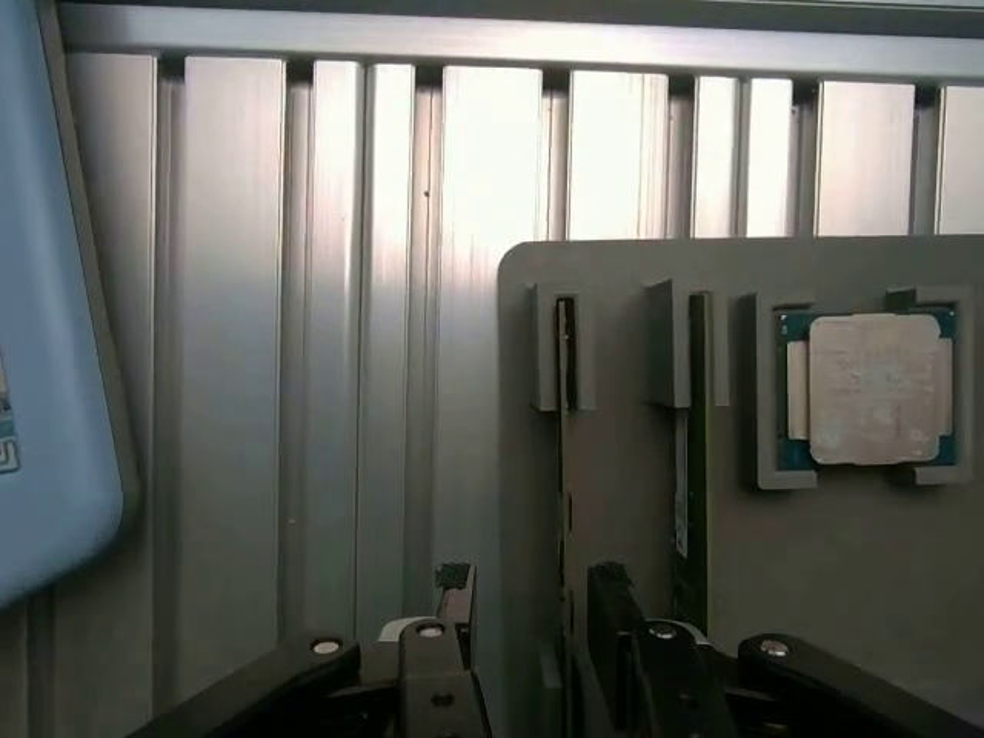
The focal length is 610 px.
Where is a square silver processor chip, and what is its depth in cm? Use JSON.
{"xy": [877, 392], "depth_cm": 17.2}
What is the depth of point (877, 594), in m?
0.188
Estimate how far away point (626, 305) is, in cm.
18.4
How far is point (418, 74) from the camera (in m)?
0.191
